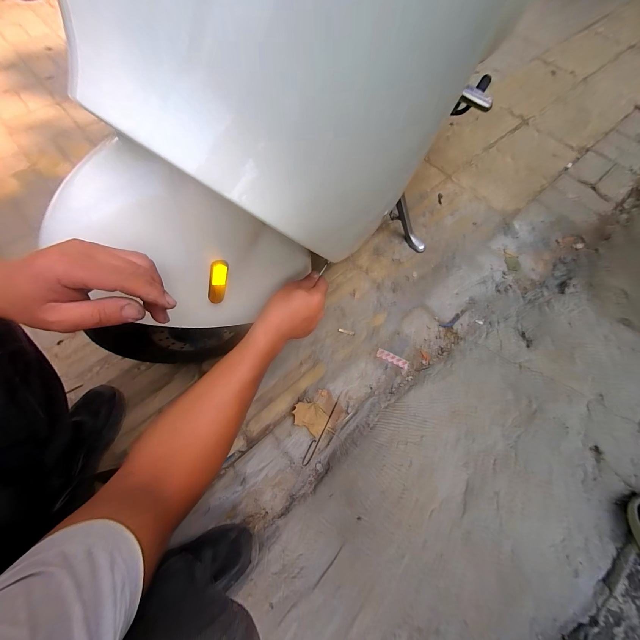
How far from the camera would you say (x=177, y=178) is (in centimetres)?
30.1

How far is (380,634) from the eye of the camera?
0.394 metres

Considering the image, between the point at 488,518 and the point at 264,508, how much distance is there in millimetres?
402

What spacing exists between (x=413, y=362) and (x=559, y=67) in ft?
5.262

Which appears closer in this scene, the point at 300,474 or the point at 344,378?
the point at 300,474

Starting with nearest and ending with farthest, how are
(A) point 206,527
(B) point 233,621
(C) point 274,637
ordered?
(B) point 233,621
(C) point 274,637
(A) point 206,527

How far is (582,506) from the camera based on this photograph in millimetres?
461

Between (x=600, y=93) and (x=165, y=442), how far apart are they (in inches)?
76.63

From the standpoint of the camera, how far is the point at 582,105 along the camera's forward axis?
1.124 m

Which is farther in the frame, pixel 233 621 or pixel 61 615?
pixel 233 621

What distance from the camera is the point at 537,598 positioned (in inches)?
16.03

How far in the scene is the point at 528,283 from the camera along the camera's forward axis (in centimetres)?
75.8

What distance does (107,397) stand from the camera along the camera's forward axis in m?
0.575

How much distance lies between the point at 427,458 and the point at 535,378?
30.1cm

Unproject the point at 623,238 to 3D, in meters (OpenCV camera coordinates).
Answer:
(0.898, -0.242, 0.810)

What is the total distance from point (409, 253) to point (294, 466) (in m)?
0.634

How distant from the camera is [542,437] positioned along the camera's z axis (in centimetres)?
52.3

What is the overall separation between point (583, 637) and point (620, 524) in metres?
0.172

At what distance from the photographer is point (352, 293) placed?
29.10 inches

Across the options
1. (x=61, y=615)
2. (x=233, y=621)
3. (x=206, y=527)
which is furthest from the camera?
(x=206, y=527)

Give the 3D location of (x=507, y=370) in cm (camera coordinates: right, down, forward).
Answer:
(41.8, 11.3, 60.9)

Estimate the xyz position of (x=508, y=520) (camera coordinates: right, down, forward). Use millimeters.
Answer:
(317, 338, 461)

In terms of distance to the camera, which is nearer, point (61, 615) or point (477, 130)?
point (61, 615)
